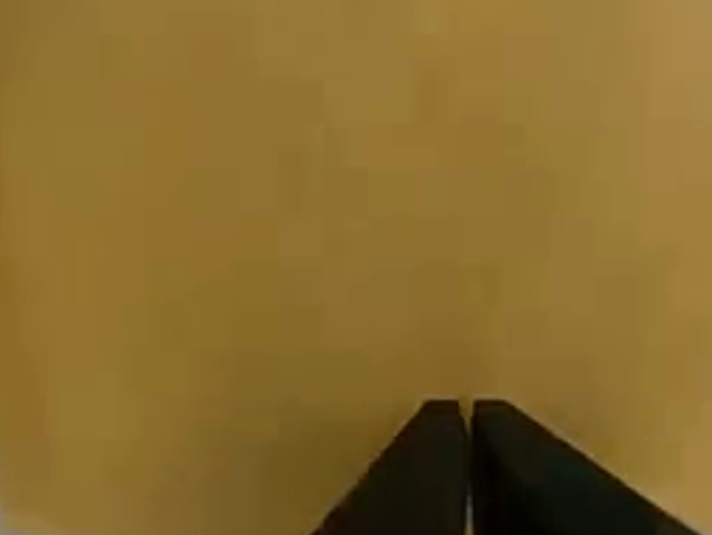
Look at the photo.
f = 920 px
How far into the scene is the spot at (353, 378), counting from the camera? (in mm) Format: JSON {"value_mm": 151}
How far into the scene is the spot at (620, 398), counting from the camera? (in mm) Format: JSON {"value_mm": 150}
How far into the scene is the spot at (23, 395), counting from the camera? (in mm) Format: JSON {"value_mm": 149}
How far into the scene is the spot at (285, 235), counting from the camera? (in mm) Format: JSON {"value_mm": 152}
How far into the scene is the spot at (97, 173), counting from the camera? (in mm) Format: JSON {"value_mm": 152}
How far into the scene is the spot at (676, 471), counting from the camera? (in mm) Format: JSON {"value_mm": 148}
